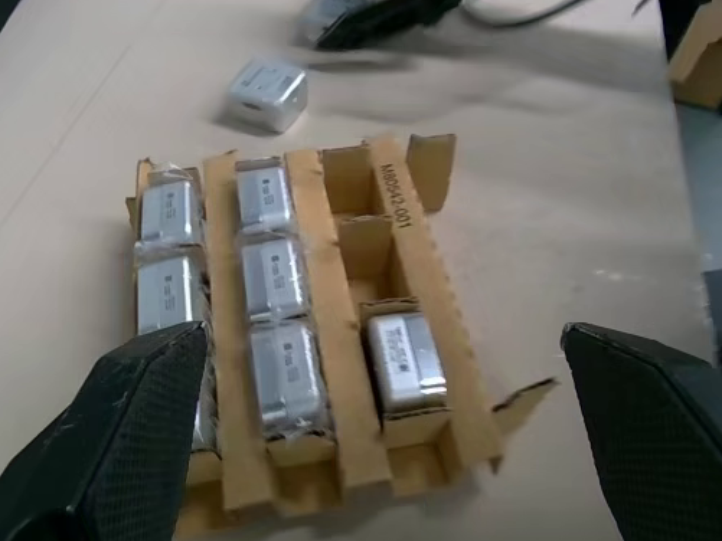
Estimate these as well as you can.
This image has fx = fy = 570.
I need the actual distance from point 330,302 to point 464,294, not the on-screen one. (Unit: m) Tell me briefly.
Estimated: 0.082 m.
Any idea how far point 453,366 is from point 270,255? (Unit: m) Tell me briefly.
Best guess: 0.090 m.
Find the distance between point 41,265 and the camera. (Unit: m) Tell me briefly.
Approximately 0.295 m.
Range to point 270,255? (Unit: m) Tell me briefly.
Estimated at 0.246 m.
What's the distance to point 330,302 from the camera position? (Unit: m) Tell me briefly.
About 0.242 m.
